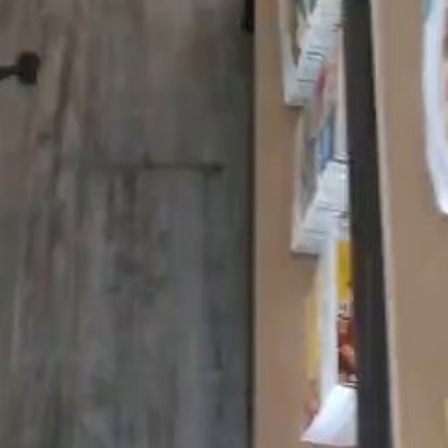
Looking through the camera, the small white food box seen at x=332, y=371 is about 0.807 m away.
